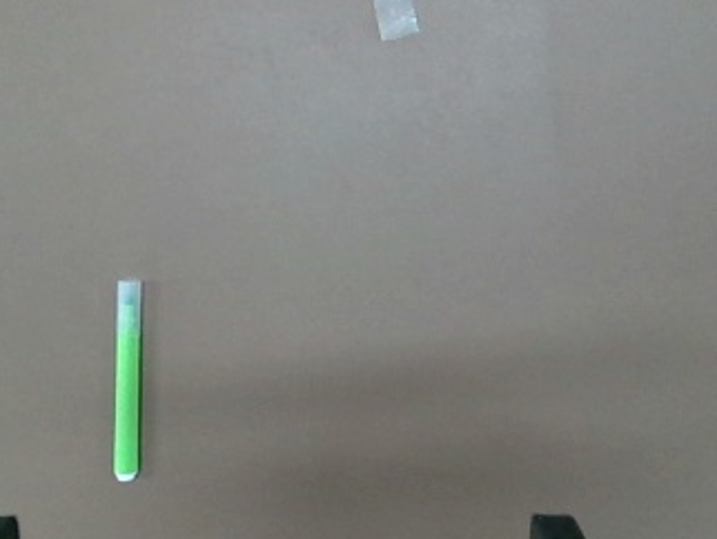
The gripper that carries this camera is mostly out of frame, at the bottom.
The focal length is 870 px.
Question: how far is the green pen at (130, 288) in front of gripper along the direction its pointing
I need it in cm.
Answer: Estimated 39.6 cm.

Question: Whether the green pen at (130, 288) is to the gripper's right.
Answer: no

